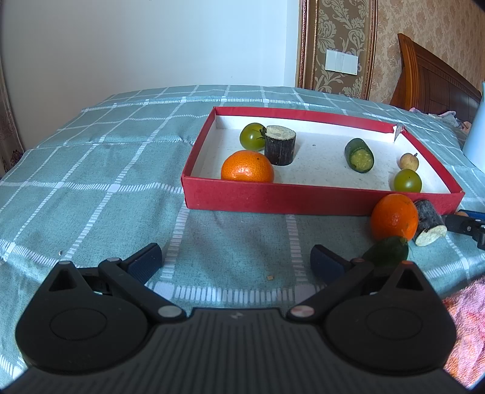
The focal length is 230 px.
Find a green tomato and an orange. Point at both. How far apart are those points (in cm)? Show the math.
Green tomato: pixel (406, 181), depth ≈ 18.5 cm
Orange: pixel (250, 166), depth ≈ 17.1 cm
Offset across the image ≈ 16.5 cm
Depth offset = 18.5 - 17.1 = 1.4 cm
Distance = sqrt(offset across the image^2 + depth offset^2) = sqrt(16.5^2 + 1.4^2) = 16.6 cm
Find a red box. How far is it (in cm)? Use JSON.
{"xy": [209, 193], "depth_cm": 17.2}
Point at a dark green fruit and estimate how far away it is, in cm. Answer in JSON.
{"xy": [389, 251], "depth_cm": 11.6}
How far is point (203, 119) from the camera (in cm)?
36.0
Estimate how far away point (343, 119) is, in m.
0.305
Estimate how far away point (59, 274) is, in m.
0.068
